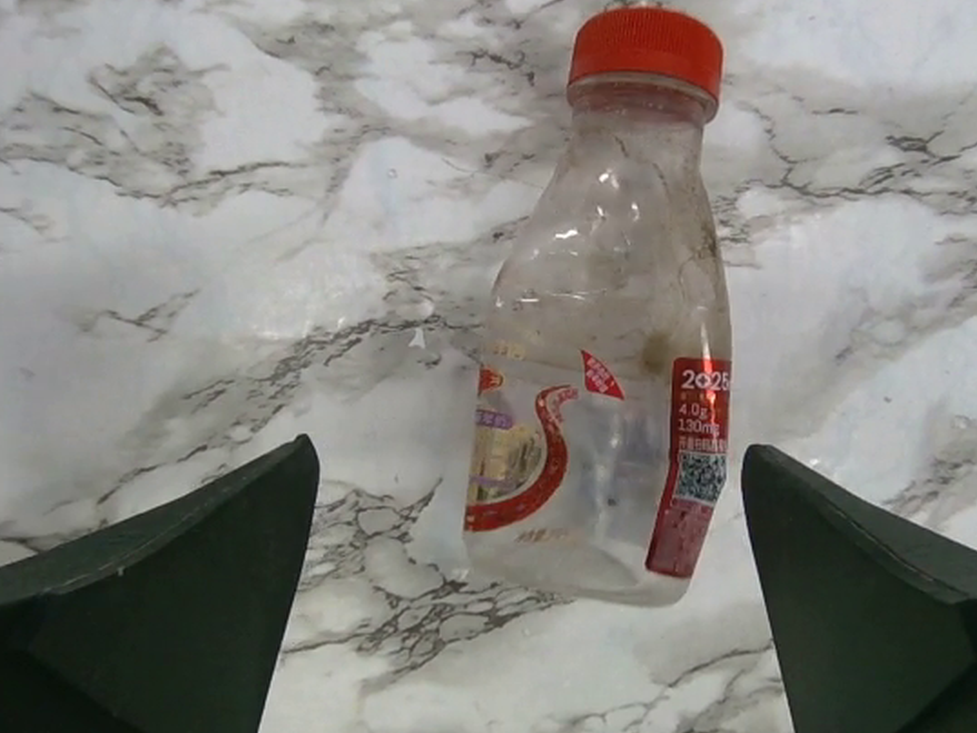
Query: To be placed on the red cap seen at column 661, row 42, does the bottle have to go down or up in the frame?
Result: up
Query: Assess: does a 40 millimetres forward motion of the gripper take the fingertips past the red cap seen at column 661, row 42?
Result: no
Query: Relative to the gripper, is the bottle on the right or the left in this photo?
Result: right
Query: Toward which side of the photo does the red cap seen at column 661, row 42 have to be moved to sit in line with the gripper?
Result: left
